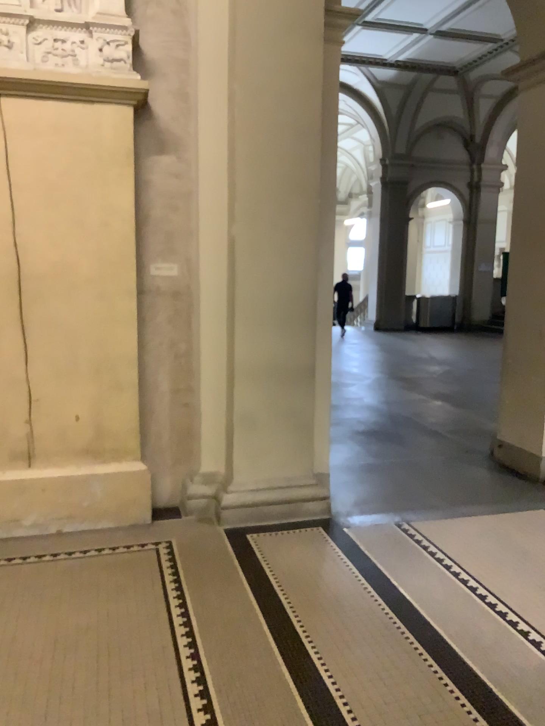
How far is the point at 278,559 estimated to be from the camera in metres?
3.40

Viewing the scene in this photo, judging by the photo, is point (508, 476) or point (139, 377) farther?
point (508, 476)

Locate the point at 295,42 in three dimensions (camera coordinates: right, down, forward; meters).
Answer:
(0.14, -1.86, 3.65)

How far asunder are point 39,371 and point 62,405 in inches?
9.5

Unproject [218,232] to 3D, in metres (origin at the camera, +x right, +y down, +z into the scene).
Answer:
(-0.32, -0.75, 3.77)

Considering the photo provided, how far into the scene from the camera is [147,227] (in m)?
3.89

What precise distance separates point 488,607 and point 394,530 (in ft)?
3.06

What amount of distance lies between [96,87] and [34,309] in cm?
131

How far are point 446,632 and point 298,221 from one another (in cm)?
245

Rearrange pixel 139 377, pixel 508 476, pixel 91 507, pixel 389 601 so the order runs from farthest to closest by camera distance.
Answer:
pixel 508 476 > pixel 139 377 > pixel 91 507 > pixel 389 601

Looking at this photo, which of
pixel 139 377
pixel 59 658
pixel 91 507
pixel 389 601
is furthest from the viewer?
pixel 139 377

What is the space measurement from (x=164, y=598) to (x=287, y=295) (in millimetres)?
1885

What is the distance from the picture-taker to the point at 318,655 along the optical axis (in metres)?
2.54

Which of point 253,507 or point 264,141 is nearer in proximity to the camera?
point 264,141

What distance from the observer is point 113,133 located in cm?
354

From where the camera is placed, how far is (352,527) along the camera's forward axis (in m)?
3.83

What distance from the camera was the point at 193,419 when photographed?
4078 millimetres

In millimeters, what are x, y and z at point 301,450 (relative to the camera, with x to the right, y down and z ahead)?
(196, 638, 4082)

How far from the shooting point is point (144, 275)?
3.94 meters

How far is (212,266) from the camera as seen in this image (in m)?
3.84

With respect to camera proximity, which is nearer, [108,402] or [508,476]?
[108,402]

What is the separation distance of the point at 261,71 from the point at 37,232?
5.25 feet

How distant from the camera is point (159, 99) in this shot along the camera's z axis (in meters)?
3.74
